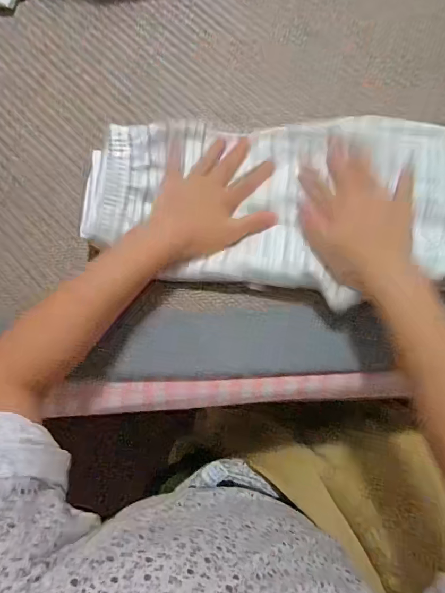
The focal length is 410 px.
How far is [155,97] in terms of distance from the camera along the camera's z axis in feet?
1.428

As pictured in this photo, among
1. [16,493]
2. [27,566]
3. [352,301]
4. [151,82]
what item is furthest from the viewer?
[151,82]

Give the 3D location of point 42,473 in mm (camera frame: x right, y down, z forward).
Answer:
(-103, 102, 223)

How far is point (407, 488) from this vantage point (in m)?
0.371

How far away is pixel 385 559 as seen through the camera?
1.167ft

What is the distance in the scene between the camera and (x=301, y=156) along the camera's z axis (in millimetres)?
387

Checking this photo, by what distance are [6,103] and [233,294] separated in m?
0.310

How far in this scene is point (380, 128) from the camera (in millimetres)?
371

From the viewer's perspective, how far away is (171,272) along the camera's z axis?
350 mm

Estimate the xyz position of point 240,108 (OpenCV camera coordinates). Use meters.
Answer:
(0.018, -0.180, 0.424)

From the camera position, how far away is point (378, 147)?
0.363 metres

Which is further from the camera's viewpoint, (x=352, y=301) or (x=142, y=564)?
(x=352, y=301)

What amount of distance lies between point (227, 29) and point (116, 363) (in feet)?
1.203

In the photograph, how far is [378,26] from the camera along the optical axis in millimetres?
456

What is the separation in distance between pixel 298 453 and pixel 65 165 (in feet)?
1.251

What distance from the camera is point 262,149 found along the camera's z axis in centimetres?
40.1

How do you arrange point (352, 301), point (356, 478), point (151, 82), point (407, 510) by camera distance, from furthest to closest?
point (151, 82) → point (356, 478) → point (407, 510) → point (352, 301)

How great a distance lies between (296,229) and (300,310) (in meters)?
0.070

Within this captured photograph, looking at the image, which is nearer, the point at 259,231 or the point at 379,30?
the point at 259,231

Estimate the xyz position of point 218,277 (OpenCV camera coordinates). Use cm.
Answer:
(-0.3, -1.4, 35.4)

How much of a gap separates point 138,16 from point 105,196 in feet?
0.782

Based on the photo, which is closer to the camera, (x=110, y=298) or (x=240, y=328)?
(x=110, y=298)

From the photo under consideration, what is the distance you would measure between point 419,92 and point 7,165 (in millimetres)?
410
